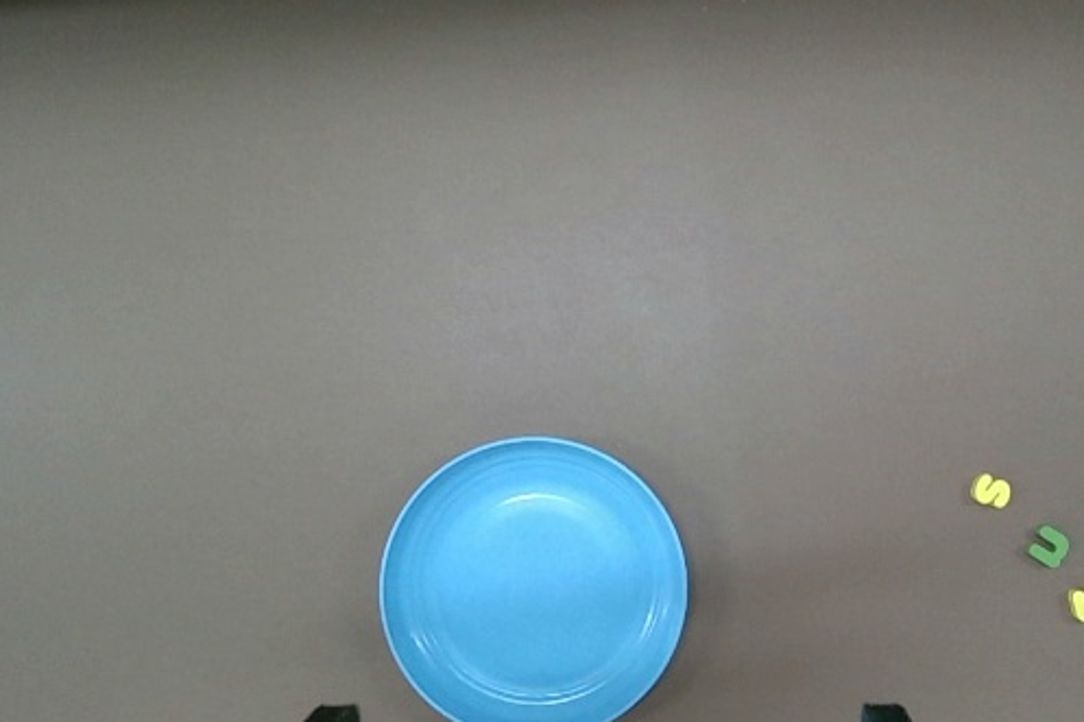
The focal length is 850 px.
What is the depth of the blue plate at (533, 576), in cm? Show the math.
Actual span: about 19.7 cm
Edges: (382, 590), (685, 590)
Span in pixels = 685 - 382 = 303 px
Distance from the camera = focal length * actual span / span in pixels = 850 * 19.7 / 303 = 55.3 cm
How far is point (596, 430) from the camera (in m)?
0.574
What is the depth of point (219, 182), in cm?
56.7
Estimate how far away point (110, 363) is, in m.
0.563
